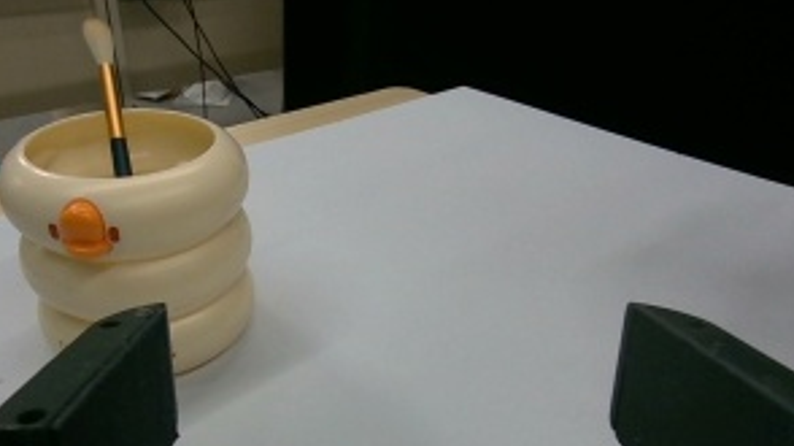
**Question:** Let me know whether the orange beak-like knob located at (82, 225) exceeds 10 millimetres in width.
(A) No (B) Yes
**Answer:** B

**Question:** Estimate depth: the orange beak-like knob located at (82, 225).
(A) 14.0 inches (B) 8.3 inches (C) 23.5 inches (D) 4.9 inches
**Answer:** B

